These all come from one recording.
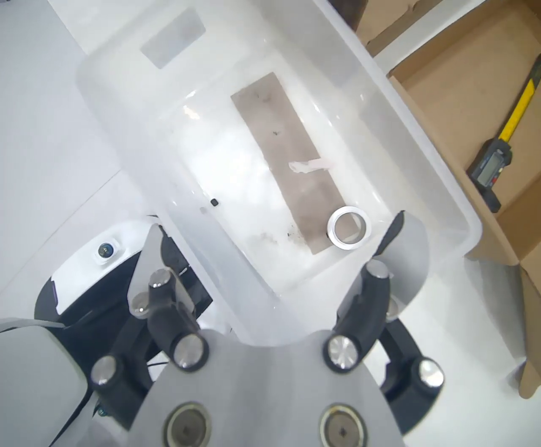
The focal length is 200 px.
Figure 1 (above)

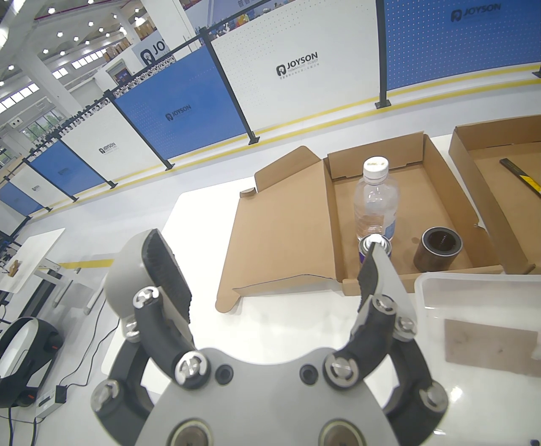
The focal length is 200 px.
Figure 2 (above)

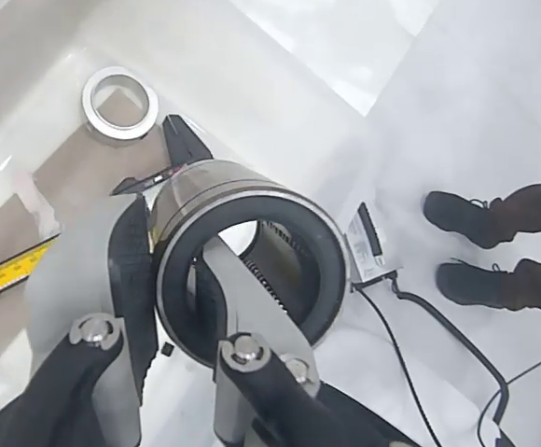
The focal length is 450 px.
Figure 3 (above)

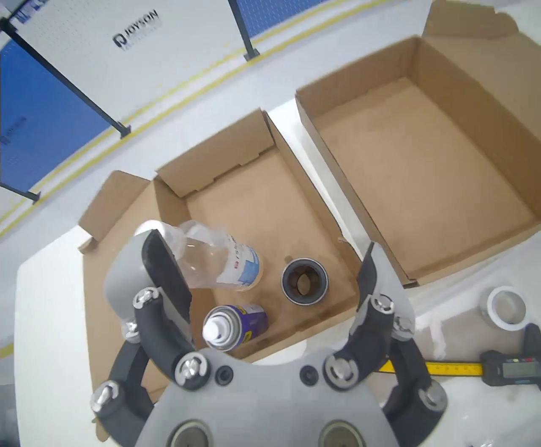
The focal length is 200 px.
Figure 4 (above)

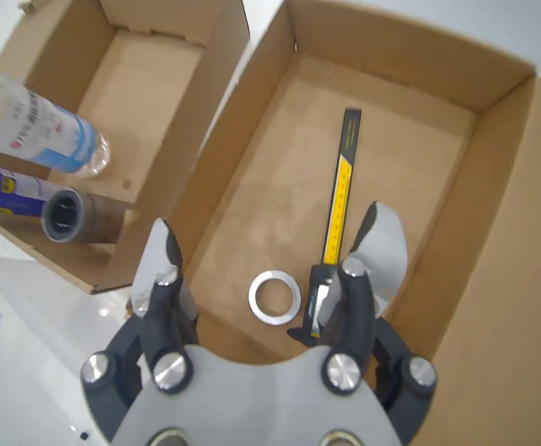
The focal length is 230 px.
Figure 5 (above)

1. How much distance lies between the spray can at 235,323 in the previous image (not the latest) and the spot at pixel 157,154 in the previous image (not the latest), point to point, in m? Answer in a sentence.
The real-world distance between the spray can at 235,323 in the previous image (not the latest) and the spot at pixel 157,154 in the previous image (not the latest) is approximately 1.976 metres.
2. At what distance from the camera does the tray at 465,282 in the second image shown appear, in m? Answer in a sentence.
The tray at 465,282 in the second image shown is at a depth of 0.234 metres.
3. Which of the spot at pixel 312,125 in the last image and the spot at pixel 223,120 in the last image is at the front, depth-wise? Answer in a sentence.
Of the spot at pixel 312,125 in the last image and the spot at pixel 223,120 in the last image, the camera is closer to the spot at pixel 223,120 in the last image.
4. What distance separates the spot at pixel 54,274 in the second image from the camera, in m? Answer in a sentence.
The camera is separated from the spot at pixel 54,274 in the second image by 2.266 metres.
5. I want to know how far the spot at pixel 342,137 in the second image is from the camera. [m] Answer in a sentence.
The spot at pixel 342,137 in the second image sits 1.945 metres from the camera.
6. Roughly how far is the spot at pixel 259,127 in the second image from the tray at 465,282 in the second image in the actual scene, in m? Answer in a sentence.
The spot at pixel 259,127 in the second image and the tray at 465,282 in the second image sit about 2.671 metres from each other.
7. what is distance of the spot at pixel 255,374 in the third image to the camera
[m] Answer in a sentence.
The estimated depth of the spot at pixel 255,374 in the third image from the camera is 0.088 metres.
